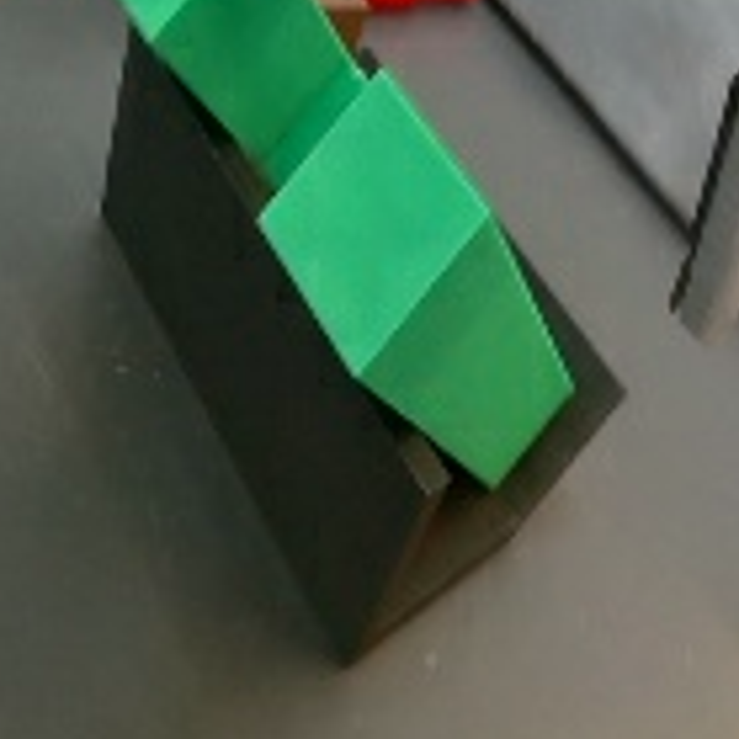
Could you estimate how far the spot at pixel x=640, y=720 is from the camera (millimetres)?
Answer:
212 millimetres or so.
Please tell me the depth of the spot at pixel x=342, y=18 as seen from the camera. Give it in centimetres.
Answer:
Maybe 29.5 centimetres.
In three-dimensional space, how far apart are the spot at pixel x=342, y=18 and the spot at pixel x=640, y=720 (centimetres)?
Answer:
My estimate is 19.8 centimetres.
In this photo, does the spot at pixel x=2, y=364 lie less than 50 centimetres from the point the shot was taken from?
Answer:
yep
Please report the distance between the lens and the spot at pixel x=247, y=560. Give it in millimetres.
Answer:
Looks like 198 millimetres.
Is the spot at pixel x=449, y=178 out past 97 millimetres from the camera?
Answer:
yep
